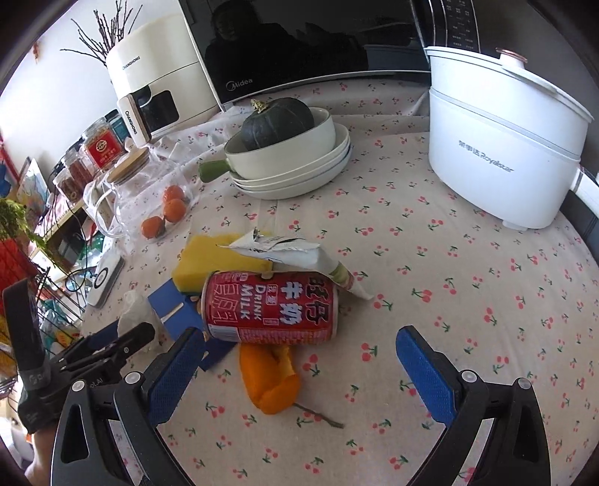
**Question:** How far from the camera would you say the orange peel located at (x=270, y=381) is? Roughly is fine.
**Answer:** 14 centimetres

**Question:** How far from the camera would you say the red milk can located at (x=270, y=310) is? Roughly is fine.
**Answer:** 14 centimetres

**Question:** How far from the camera would you say the torn white carton located at (x=296, y=254) is? Roughly is fine.
**Answer:** 11 centimetres

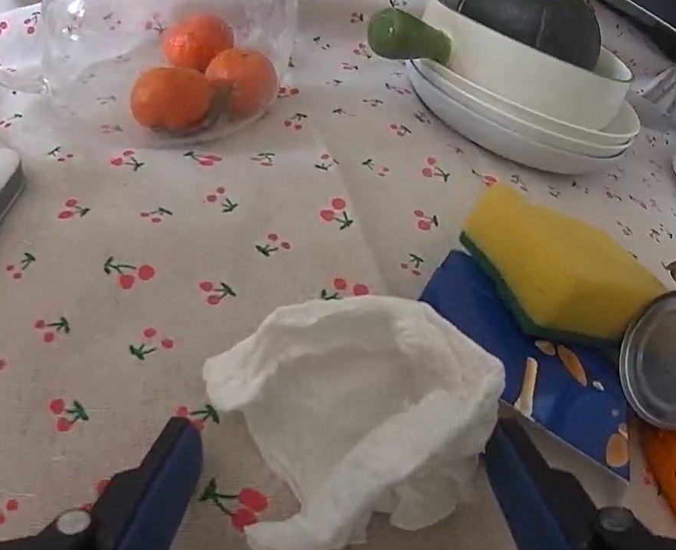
**Question:** How far from the camera would you say the blue packet located at (x=563, y=376) is? Roughly is fine.
**Answer:** 14 centimetres

**Question:** How far from the camera would you say the crumpled white tissue located at (x=363, y=391) is? Roughly is fine.
**Answer:** 11 centimetres

**Question:** How far from the camera would you say the yellow sponge located at (x=555, y=268) is? Roughly is fine.
**Answer:** 14 centimetres

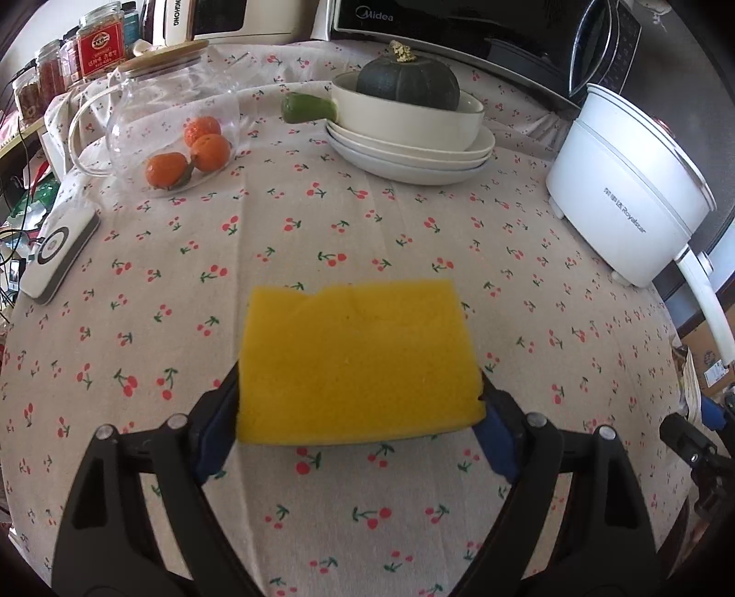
**Question:** How far from the camera would you say the point at (x=175, y=357) is? Roughly is fine.
**Answer:** 12 centimetres

**Question:** How far from the camera would you say the yellow sponge located at (x=358, y=357) is? Roughly is fine.
**Answer:** 9 centimetres

**Question:** How far from the camera would you say the cherry-print tablecloth located at (x=321, y=220) is? Roughly is fine.
**Answer:** 20 centimetres

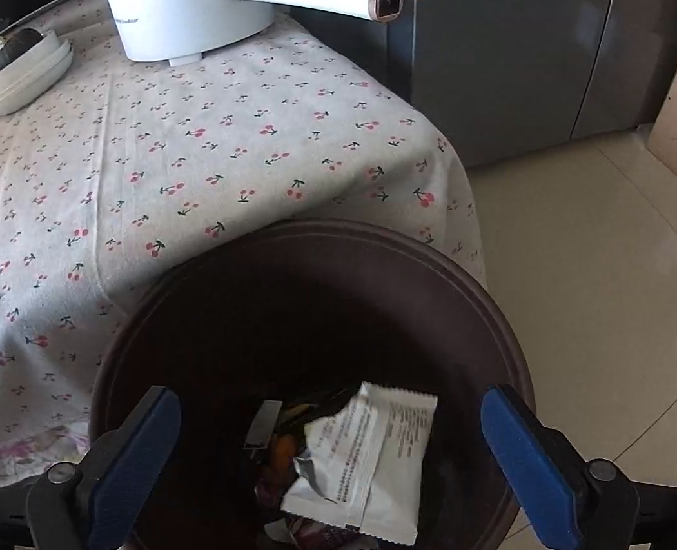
**Question:** How far from the camera would you say the floor located at (x=652, y=311) is? Roughly is fine.
**Answer:** 52 centimetres

**Question:** How far from the camera would you say the table located at (x=214, y=149) is? Roughly is fine.
**Answer:** 28 centimetres

**Question:** How far from the camera would you say the point at (x=164, y=394) is? Roughly is fine.
**Answer:** 10 centimetres

